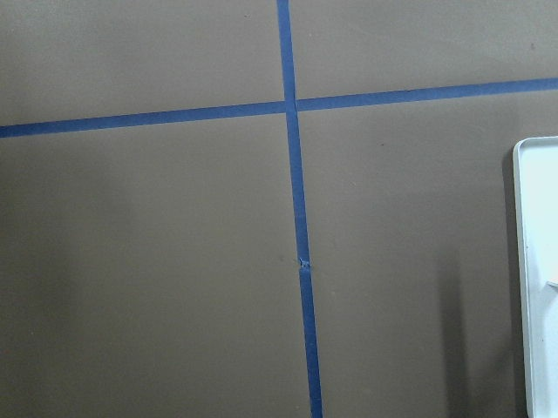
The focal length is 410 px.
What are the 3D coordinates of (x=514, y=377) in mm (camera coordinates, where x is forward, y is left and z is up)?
(338, -197, -140)

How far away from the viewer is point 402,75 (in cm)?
33.8

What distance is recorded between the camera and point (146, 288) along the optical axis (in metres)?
0.341

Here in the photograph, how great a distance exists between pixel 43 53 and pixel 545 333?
48.3 cm

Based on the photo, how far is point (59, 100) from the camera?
34.1 cm

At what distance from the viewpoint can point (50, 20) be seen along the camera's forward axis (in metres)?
0.341

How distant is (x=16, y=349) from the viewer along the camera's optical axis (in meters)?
0.343

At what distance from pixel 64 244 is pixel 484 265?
1.156 ft

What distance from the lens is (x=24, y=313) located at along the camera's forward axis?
34.2 centimetres

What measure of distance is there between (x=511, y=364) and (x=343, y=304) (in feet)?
0.491

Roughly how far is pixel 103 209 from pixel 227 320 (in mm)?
141

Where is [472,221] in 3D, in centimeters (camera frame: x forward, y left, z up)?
(33.8, -16.2, -0.9)

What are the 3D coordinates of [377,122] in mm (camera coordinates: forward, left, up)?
(339, -82, 74)

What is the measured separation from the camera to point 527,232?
337mm

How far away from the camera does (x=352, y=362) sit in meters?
0.340

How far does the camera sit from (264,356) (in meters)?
0.341

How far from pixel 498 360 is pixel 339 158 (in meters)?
0.215

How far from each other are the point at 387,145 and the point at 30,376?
360 millimetres
